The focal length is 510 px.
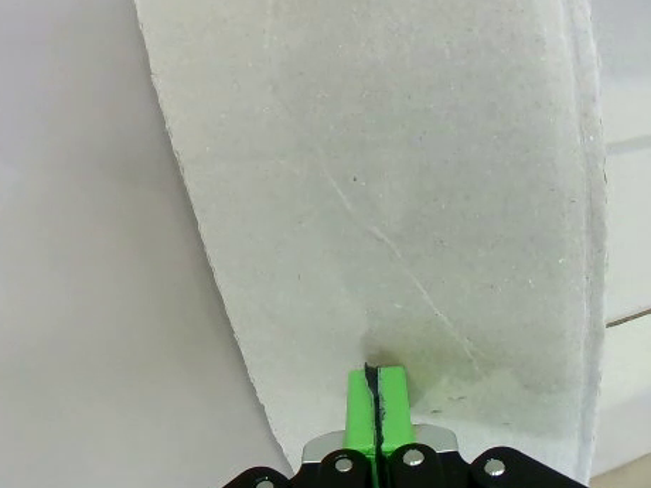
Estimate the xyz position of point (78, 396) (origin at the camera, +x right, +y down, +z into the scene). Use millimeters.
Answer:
(-123, 75, 227)

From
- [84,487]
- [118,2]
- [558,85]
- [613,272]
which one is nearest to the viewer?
[558,85]

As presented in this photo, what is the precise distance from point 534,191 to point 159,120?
133 mm

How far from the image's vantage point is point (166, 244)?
0.200m

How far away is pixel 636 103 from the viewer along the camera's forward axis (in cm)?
18.6

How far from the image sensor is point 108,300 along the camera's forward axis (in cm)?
20.8

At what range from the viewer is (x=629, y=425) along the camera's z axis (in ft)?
0.844

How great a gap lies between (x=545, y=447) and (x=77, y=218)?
199 millimetres

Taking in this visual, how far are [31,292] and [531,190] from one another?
0.204 metres

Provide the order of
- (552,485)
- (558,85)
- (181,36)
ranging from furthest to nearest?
1. (181,36)
2. (558,85)
3. (552,485)

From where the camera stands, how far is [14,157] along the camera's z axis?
181mm

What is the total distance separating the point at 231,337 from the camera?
0.720 feet

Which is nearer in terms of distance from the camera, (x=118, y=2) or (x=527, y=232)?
(x=527, y=232)

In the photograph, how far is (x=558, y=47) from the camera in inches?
4.33

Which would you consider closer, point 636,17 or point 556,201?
point 556,201

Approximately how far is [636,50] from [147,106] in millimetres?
198

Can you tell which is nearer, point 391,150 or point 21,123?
point 391,150

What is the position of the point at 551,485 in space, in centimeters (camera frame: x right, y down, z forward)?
(4.5, 4.9, 8.8)

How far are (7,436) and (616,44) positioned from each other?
35.9cm

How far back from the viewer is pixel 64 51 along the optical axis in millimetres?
168

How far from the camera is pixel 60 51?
168mm

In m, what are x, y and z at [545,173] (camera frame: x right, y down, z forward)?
(0.057, -0.019, 0.124)

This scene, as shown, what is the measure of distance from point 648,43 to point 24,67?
254 millimetres
